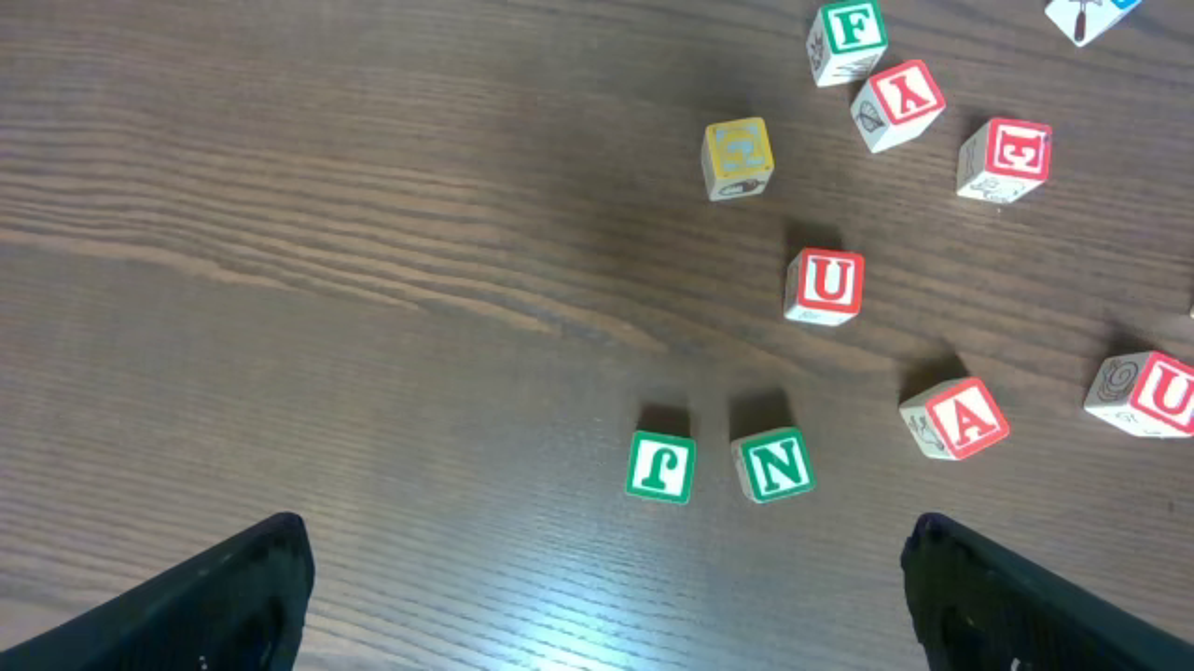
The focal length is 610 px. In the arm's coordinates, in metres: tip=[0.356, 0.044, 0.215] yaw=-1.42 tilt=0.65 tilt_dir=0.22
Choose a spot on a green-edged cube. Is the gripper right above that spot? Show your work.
Green-edged cube: pixel (661, 453)
Spot straight below the gripper: (620, 485)
Offset right in the image ≈ 0.020 m
Offset up in the image ≈ 0.015 m
Image right, in the arm's axes = (cos(yaw), sin(yaw)) = (cos(-1.42), sin(-1.42)) = (0.150, -0.989)
Image up, in the arm's axes = (-sin(yaw), cos(yaw)) = (0.989, 0.150)
Move = offset right · image right + offset up · image up = 0.020 · (0.150, -0.989) + 0.015 · (0.989, 0.150) = (0.018, -0.018) m
New position = tip + move = (0.356, 0.044) + (0.018, -0.018) = (0.374, 0.026) m
Length of the move = √(0.018² + (-0.018)²) = 0.025 m
Lined up (within 0.02 m)? 0.025 ≥ 0.02, so no
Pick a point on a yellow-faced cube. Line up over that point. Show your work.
Yellow-faced cube: pixel (735, 150)
Spot straight below the gripper: (620, 485)
Offset right in the image ≈ 0.060 m
Offset up in the image ≈ 0.167 m
Image right, in the arm's axes = (cos(yaw), sin(yaw)) = (cos(-1.42), sin(-1.42)) = (0.150, -0.989)
Image up, in the arm's axes = (-sin(yaw), cos(yaw)) = (0.989, 0.150)
Move = offset right · image right + offset up · image up = 0.060 · (0.150, -0.989) + 0.167 · (0.989, 0.150) = (0.174, -0.034) m
New position = tip + move = (0.356, 0.044) + (0.174, -0.034) = (0.530, 0.010) m
Length of the move = √(0.174² + (-0.034)²) = 0.177 m
Lined up to begin with (within 0.02 m)? 0.177 ≥ 0.02, so no
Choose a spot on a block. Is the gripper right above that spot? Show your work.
Block: pixel (847, 36)
Spot straight below the gripper: (620, 485)
Offset right in the image ≈ 0.120 m
Offset up in the image ≈ 0.231 m
Image right, in the arm's axes = (cos(yaw), sin(yaw)) = (cos(-1.42), sin(-1.42)) = (0.150, -0.989)
Image up, in the arm's axes = (-sin(yaw), cos(yaw)) = (0.989, 0.150)
Move = offset right · image right + offset up · image up = 0.120 · (0.150, -0.989) + 0.231 · (0.989, 0.150) = (0.246, -0.084) m
New position = tip + move = (0.356, 0.044) + (0.246, -0.084) = (0.602, -0.040) m
Length of the move = √(0.246² + (-0.084)²) = 0.260 m
Lined up (within 0.02 m)? 0.260 ≥ 0.02, so no
